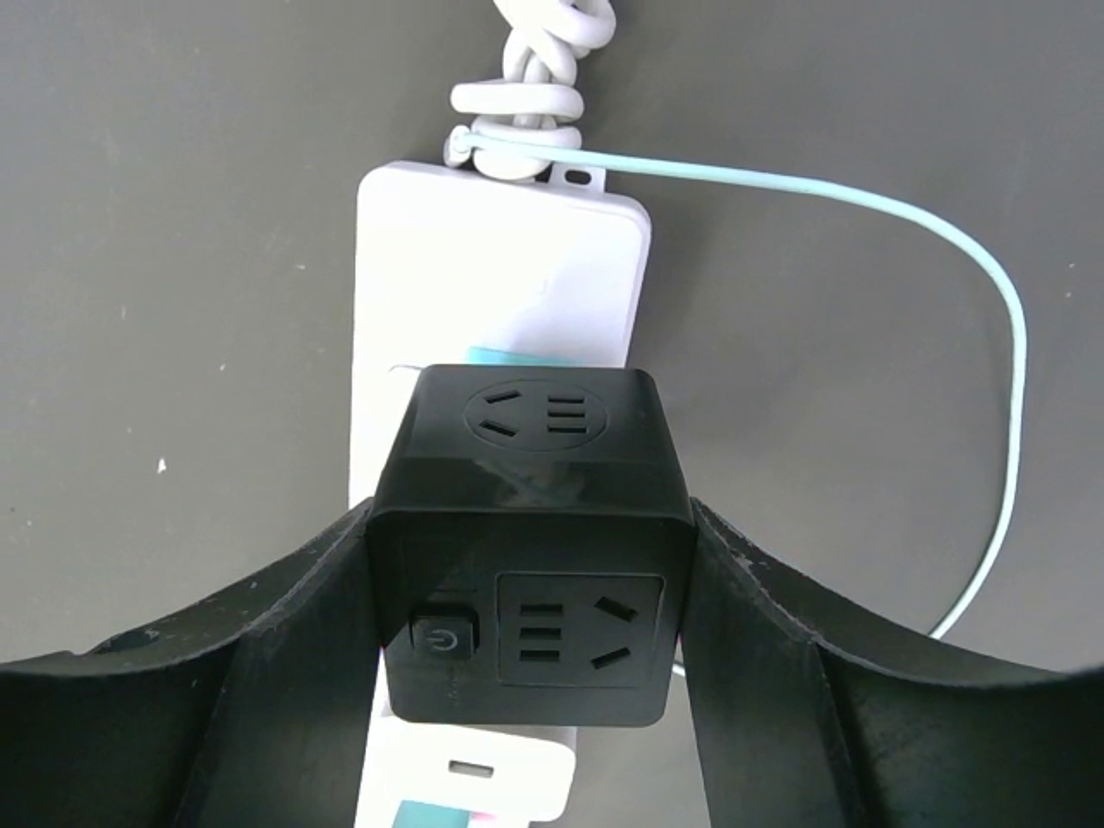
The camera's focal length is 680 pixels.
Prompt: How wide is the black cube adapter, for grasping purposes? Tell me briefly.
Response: Just about 0.058 meters.

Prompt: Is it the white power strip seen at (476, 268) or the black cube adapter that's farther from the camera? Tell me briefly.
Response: The white power strip is deeper.

